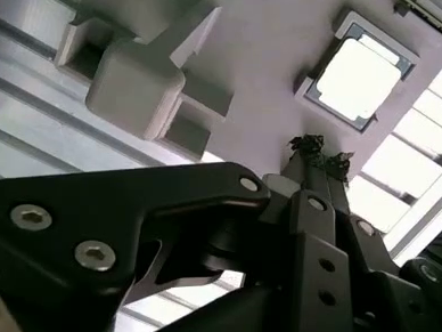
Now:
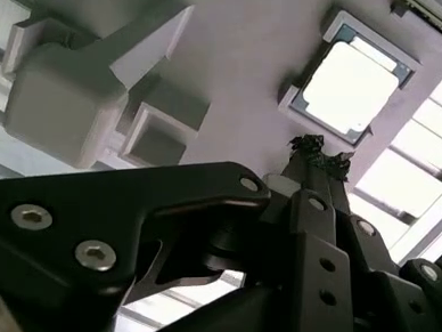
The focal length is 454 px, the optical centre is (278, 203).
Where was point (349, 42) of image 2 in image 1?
[357, 39]
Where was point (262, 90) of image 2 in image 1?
[280, 82]
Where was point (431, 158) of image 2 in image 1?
[429, 143]
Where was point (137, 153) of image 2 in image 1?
[169, 137]
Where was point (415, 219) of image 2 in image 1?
[415, 200]
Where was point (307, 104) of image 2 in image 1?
[320, 94]
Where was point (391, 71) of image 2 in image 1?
[394, 64]
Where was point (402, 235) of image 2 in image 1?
[403, 215]
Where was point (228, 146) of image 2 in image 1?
[248, 132]
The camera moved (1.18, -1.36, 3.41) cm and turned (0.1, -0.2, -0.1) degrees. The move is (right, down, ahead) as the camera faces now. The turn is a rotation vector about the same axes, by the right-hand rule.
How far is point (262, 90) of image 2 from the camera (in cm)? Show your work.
In image 1: (280, 82)
Lens distortion: small
With the camera's turn undone = (280, 82) rotated by (-0.1, 0.2, 0.1) degrees = (282, 83)
Shift in x = 282 − 262 = 20 px
Pixels from centre = 282 − 278 = 4 px
Depth = (focal length × move right − pixels from centre × move ahead) ÷ shift = (454 × 1.18 − 4 × 3.41) ÷ 20 = (535.72 − 13.64) ÷ 20 = 522.08 ÷ 20 = 26.1 cm
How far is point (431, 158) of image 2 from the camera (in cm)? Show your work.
In image 1: (429, 143)
Lens distortion: small
With the camera's turn undone = (429, 143) rotated by (-0.1, 0.2, 0.1) degrees = (431, 144)
Shift in y = 144 − 158 = -14 px
Pixels from centre = 144 − 203 = -59 px
Depth = (focal length × move down − pixels from centre × move ahead) ÷ shift = (454 × (-1.36) − (-59) × 3.41) ÷ (-14) = (-617.44 − (-201.19)) ÷ (-14) = -416.25 ÷ (-14) = 29.7 cm
